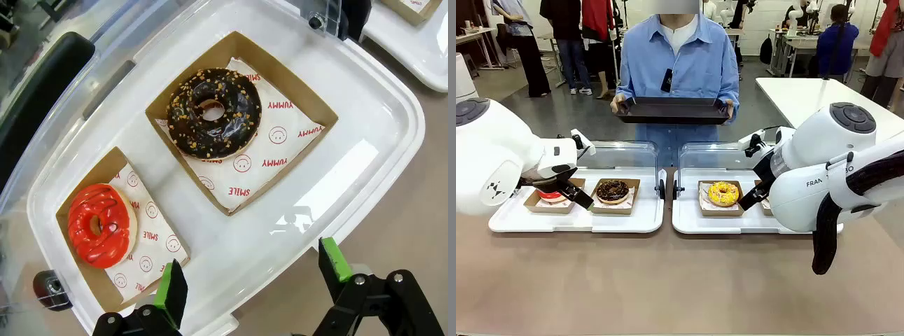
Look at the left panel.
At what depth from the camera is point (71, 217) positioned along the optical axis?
0.819 ft

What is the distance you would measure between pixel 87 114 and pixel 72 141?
0.141 ft

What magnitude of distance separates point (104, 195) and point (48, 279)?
0.15 meters

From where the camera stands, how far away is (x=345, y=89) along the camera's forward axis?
227 mm

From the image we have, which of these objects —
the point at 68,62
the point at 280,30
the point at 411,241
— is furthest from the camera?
the point at 280,30

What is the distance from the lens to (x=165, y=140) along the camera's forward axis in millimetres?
247

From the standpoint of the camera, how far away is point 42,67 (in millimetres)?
68

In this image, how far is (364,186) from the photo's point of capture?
209 mm

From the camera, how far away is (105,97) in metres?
0.30

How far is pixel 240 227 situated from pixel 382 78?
0.21 metres

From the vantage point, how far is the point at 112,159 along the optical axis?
263mm

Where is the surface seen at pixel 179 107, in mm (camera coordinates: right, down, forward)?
(-42, -62, 238)

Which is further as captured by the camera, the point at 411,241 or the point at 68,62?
the point at 411,241

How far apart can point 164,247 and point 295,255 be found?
0.13m

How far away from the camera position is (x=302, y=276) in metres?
0.23

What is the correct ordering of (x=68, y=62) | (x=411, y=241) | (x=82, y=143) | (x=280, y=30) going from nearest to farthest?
(x=68, y=62)
(x=411, y=241)
(x=280, y=30)
(x=82, y=143)

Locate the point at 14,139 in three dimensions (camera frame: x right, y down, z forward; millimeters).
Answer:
(-83, -13, 76)

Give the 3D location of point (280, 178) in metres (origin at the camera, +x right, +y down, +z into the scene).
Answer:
(0.053, 0.007, 0.230)

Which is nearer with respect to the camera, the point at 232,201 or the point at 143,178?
the point at 232,201

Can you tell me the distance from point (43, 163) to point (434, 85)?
0.51m

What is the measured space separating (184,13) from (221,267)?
30.4 centimetres

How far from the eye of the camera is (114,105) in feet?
0.95

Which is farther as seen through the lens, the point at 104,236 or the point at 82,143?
the point at 82,143
